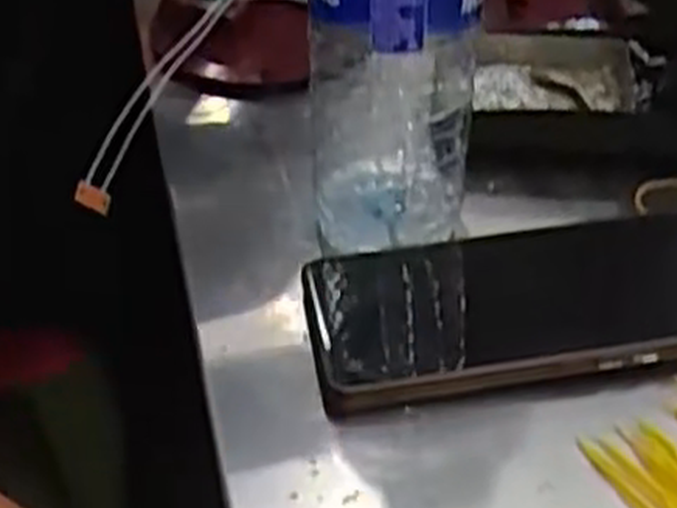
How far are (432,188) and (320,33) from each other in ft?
0.262

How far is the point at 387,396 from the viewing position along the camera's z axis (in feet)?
1.289

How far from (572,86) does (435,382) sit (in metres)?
0.203

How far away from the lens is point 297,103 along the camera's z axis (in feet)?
1.873

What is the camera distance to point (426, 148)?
1.447ft

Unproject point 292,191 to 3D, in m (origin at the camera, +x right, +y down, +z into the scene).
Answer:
(-0.022, -0.029, 0.527)

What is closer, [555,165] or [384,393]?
[384,393]

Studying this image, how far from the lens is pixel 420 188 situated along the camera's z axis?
45.9 centimetres

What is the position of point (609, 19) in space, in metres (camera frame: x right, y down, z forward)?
(0.134, -0.114, 0.556)

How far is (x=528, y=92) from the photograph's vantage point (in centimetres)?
53.7

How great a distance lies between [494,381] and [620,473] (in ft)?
0.189

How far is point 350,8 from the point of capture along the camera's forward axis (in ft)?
1.304

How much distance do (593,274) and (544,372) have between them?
0.108m

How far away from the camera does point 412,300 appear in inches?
18.82

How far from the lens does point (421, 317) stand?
19.71 inches

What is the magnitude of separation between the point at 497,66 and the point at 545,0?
60 mm

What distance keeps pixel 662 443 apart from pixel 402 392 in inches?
3.66

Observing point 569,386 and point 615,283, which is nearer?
point 569,386

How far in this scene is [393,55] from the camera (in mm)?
403

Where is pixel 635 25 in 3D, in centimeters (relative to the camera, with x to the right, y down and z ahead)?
(14.6, -11.0, 55.1)
